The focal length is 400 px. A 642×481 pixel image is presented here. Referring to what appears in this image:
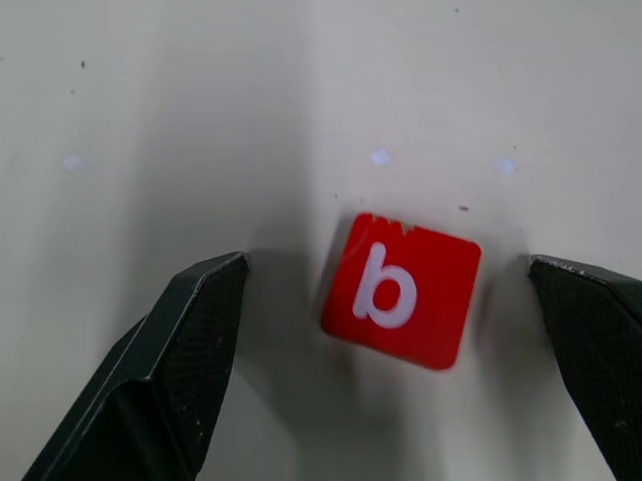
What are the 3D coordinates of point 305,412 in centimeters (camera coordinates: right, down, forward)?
(-0.3, 4.1, 9.4)

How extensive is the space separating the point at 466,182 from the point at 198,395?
0.275ft

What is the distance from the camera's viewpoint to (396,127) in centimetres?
11.2

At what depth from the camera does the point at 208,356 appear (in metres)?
0.075

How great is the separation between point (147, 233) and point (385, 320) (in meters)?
0.068

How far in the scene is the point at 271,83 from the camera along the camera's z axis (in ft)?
0.385

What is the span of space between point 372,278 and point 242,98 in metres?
0.066

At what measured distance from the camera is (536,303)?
3.87 inches

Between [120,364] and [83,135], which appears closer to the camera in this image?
[120,364]

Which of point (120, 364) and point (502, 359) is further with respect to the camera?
point (502, 359)

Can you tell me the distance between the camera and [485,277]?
10.0 centimetres

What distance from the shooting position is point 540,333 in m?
0.096

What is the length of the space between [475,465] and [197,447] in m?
0.063

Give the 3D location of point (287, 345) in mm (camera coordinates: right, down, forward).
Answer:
(-7, 26, 99)

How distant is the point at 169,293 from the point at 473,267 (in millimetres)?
67

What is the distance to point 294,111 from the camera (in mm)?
115

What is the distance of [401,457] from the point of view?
0.299ft

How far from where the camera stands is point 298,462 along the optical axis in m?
0.092

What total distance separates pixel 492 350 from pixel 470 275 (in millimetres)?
20

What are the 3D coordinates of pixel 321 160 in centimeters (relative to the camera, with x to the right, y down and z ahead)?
(0.2, -2.2, 11.1)
